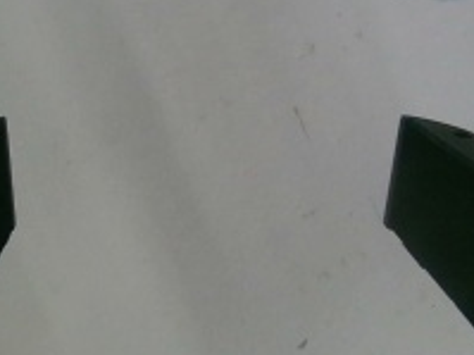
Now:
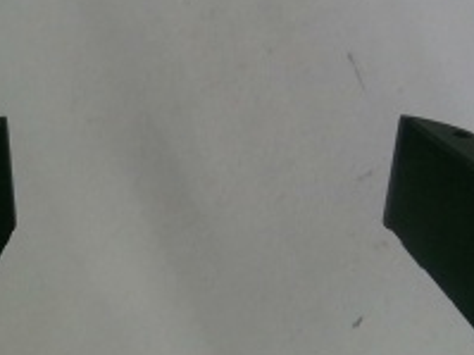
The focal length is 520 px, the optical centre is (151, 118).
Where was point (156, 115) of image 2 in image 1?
[127, 158]
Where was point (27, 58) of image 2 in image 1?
[15, 107]
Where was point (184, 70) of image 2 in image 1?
[152, 119]
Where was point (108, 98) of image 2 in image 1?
[85, 143]
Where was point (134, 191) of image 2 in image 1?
[107, 225]
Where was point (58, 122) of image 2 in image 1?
[41, 163]
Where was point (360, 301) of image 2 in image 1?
[306, 325]
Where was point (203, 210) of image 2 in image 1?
[167, 243]
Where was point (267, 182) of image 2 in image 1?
[224, 218]
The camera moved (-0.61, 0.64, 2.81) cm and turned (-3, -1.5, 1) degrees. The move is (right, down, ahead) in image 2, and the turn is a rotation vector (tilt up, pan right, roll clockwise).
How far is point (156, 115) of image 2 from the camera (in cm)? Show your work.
Same point in image 1: (127, 158)
Lens distortion: small
Without the rotation = (127, 158) rotated by (3, 1.5, -1) degrees = (141, 131)
Parallax in y = 131 - 115 = 16 px
Pixels from centre = 131 - 118 = 13 px
Depth = (focal length * move down - pixels from centre * move ahead) / parallax = (520 * 0.64 - 13 * 2.81) / 16 = (332.8 - 36.53) / 16 = 296.27 / 16 = 18.5 cm
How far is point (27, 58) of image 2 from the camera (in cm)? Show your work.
Same point in image 1: (15, 107)
Lens distortion: small
Without the rotation = (15, 107) rotated by (3, 1.5, -1) degrees = (29, 82)
Parallax in y = 82 - 58 = 24 px
Pixels from centre = 82 - 118 = -36 px
Depth = (focal length * move down - pixels from centre * move ahead) / parallax = (520 * 0.64 - (-36) * 2.81) / 24 = (332.8 - (-101.16)) / 24 = 433.96 / 24 = 18.1 cm
